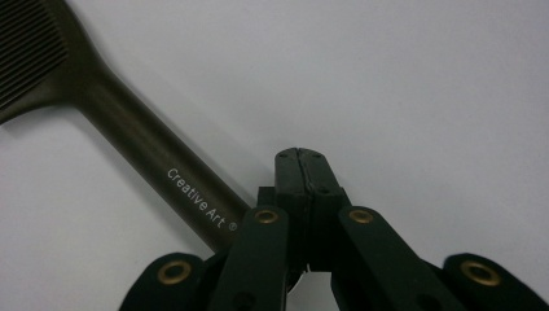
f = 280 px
Prompt: Which is closer: the point at (311, 135), the handle at (149, 175)?
a) the point at (311, 135)
b) the handle at (149, 175)
Response: b) the handle at (149, 175)

Prompt: Depth to the point at (378, 202), please.
a) 32 millimetres
b) 63 millimetres
c) 125 millimetres
d) 16 millimetres
Response: c) 125 millimetres

Prompt: Which is nearer in depth, the point at (117, 252) or the point at (236, 109)?
a) the point at (117, 252)
b) the point at (236, 109)
Response: a) the point at (117, 252)

